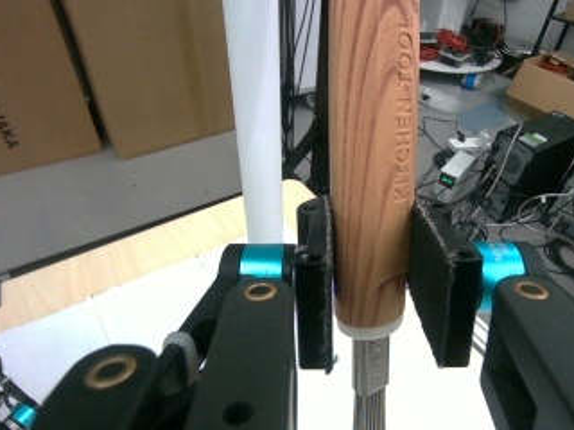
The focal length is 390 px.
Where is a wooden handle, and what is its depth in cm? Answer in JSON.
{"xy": [373, 24], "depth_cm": 8.6}
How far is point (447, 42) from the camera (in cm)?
257.7
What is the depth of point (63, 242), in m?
1.350
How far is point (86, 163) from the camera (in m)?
1.681
